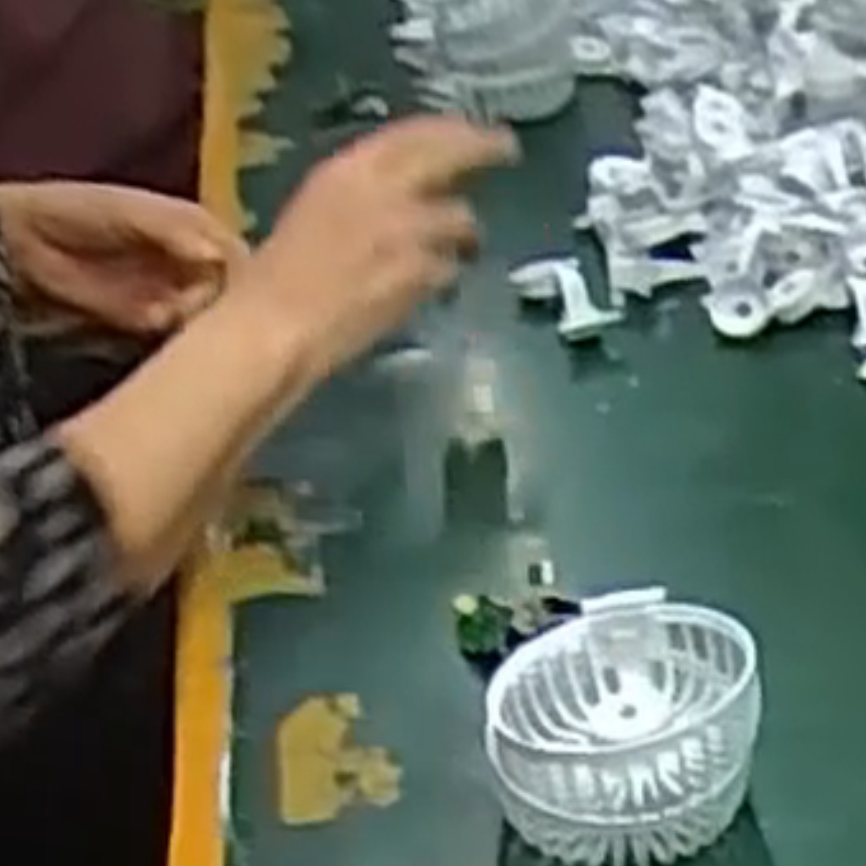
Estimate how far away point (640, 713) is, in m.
0.63
